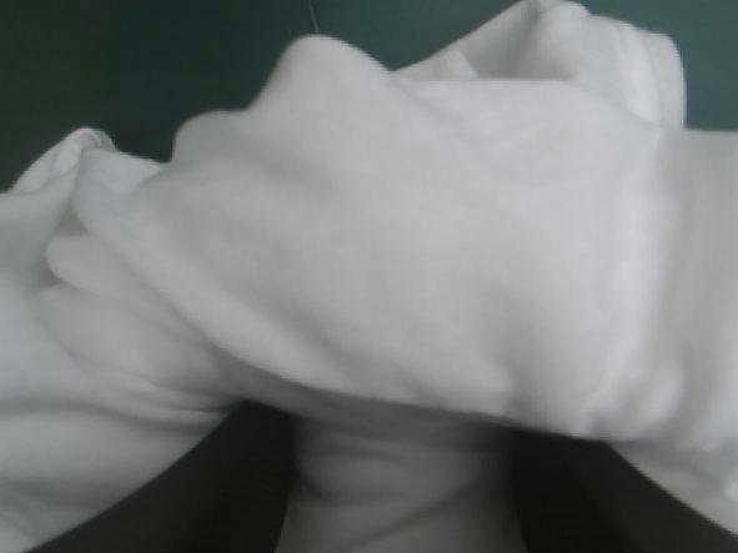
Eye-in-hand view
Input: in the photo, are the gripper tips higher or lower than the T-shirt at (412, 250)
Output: Lower.
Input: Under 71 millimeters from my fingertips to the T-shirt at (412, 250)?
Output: Yes.
